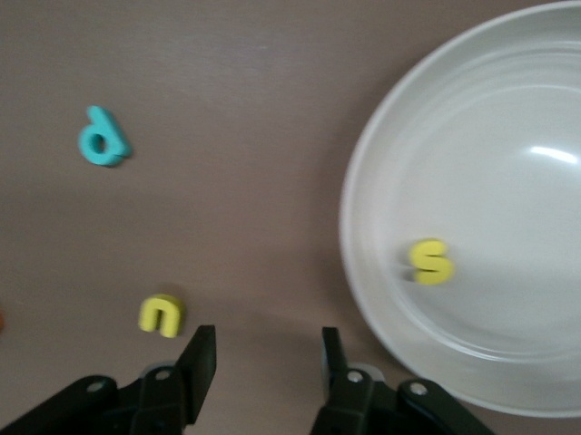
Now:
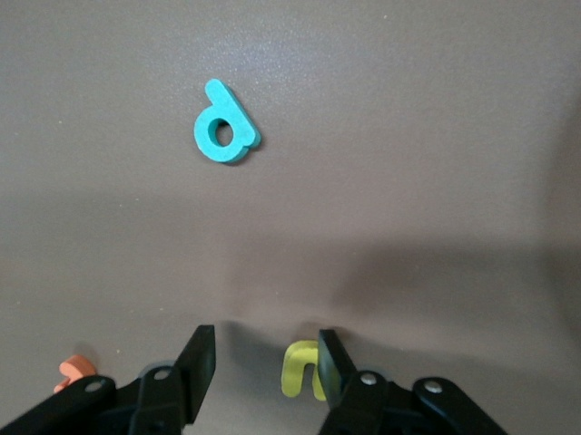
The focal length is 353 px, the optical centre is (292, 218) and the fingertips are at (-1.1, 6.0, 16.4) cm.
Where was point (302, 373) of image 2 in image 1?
[153, 316]
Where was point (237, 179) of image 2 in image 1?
[111, 178]
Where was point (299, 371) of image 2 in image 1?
[151, 315]
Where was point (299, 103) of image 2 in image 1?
[158, 127]
